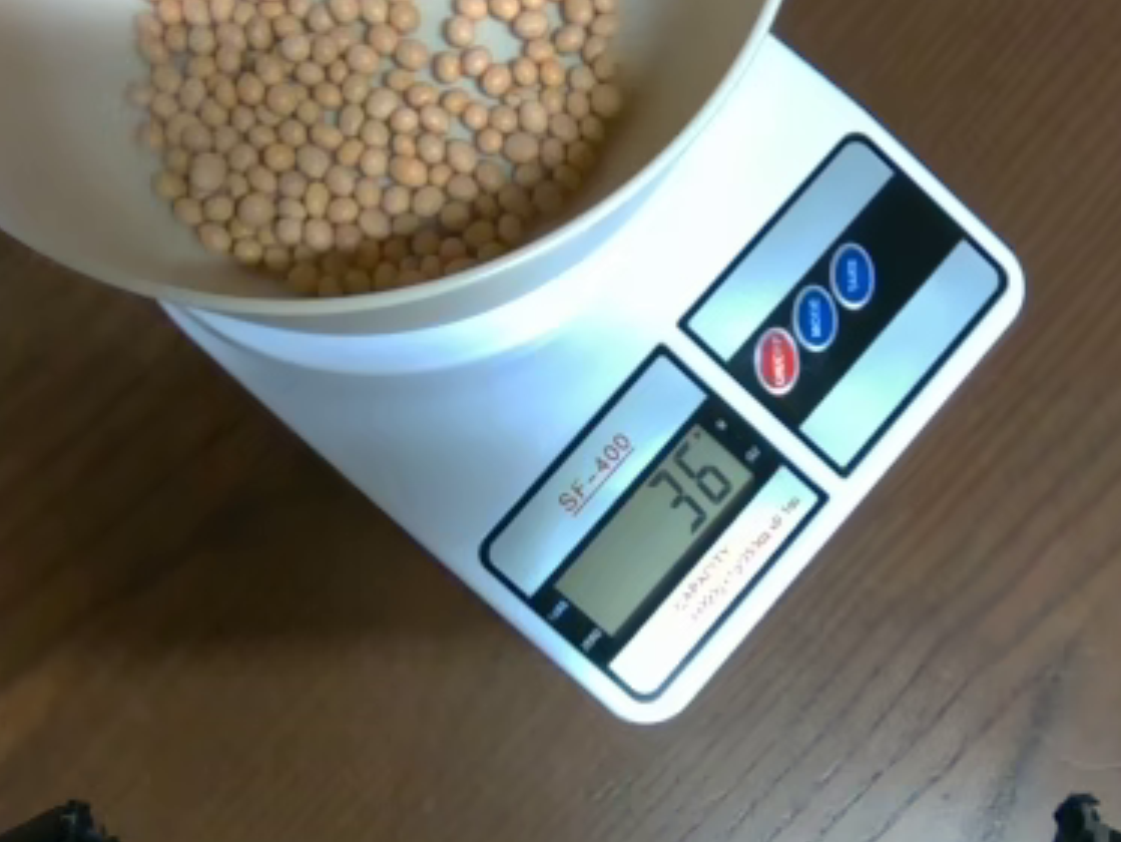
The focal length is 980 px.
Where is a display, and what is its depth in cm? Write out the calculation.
Location: (692, 488)
Endpoints: (583, 609), (729, 453)
Span in the image = √((729 - 583)² + (609 - 453)²) = 214 px
Actual span ≈ 5.2 cm
Depth = focal length · actual span / span in the image = 980 · 5.2 / 214 = 23.8 cm
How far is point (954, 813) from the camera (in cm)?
24.7
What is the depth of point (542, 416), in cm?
23.6
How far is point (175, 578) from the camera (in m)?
0.251
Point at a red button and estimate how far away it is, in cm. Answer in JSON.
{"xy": [773, 347], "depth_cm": 24.1}
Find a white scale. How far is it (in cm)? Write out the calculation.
Location: (626, 470)
Endpoints: (408, 528), (815, 73)
Span in the image = √((815 - 408)² + (528 - 73)²) = 610 px
Actual span ≈ 15.3 cm
Depth = focal length · actual span / span in the image = 980 · 15.3 / 610 = 24.6 cm
